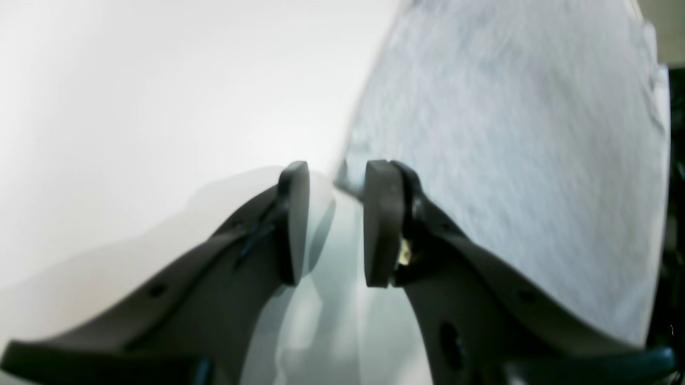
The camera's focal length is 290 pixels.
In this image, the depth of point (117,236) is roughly 9 centimeters.
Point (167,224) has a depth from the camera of 10 centimeters.
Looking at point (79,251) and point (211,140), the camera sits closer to point (79,251).
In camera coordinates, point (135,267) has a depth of 9 centimeters.
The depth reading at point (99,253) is 9 centimeters.
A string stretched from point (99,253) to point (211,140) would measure 5 centimeters.
